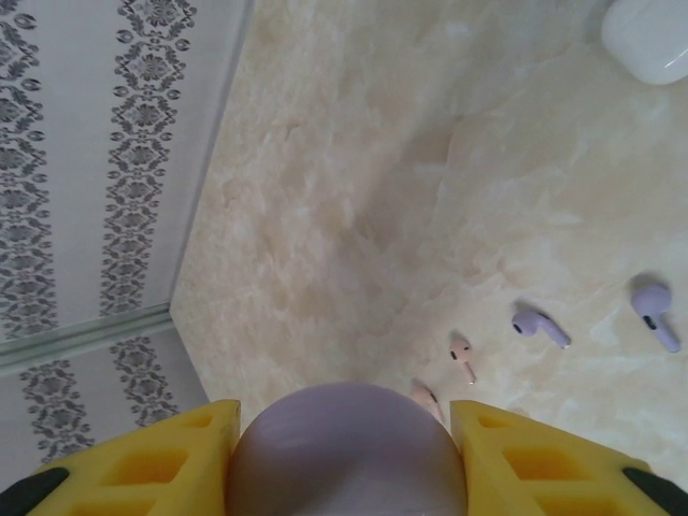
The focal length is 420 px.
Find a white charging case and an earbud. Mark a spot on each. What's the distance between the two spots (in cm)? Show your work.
White charging case: at (643, 31), depth ≈ 17.2 cm
Earbud: at (527, 321), depth ≈ 24.6 cm
Difference in the image plane ≈ 13.0 cm
Depth difference = 24.6 - 17.2 = 7.4 cm
Total distance = sqrt(difference in the image plane^2 + depth difference^2) = sqrt(13.0^2 + 7.4^2) = 15.0 cm
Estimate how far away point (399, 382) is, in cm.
35.2
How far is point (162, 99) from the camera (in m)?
0.474
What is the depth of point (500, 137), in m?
0.247
